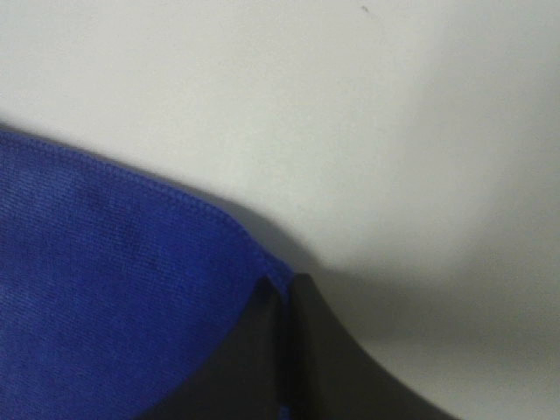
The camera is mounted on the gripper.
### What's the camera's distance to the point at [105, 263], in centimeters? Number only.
13.1

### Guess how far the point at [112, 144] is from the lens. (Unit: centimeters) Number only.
13.8

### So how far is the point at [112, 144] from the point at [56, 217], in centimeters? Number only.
2.7

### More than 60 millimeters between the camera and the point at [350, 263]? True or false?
True.

